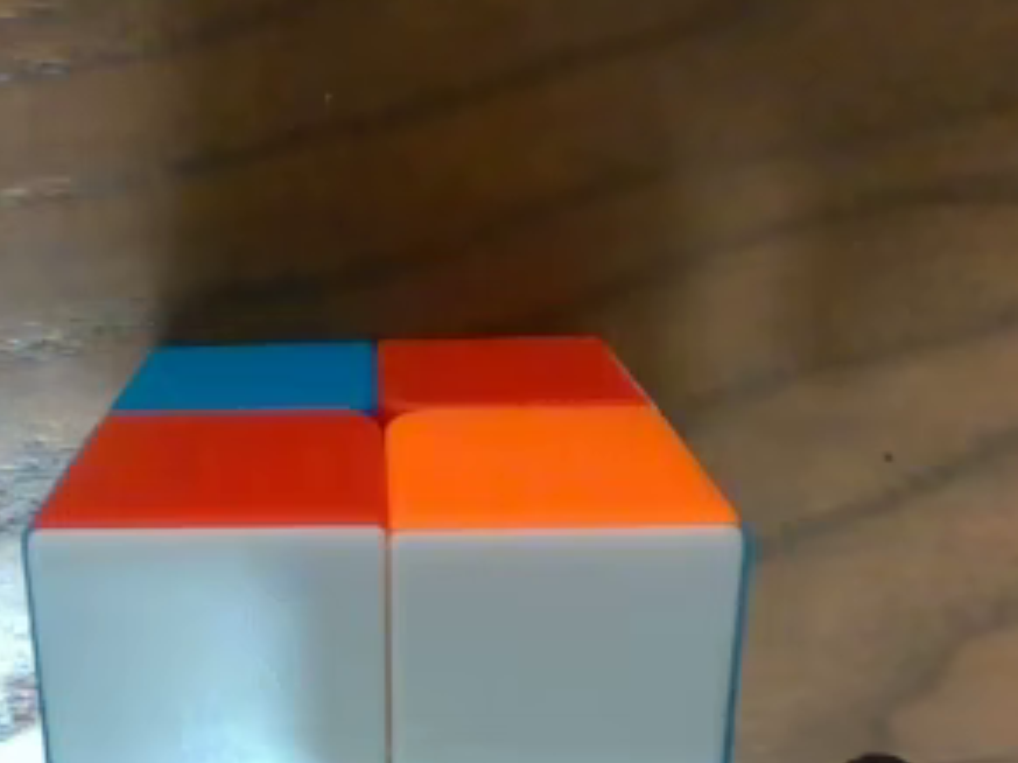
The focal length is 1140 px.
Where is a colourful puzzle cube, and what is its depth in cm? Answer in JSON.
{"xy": [386, 547], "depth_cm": 7.7}
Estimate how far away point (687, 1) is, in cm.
11.4
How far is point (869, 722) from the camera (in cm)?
14.0
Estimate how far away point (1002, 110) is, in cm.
11.8
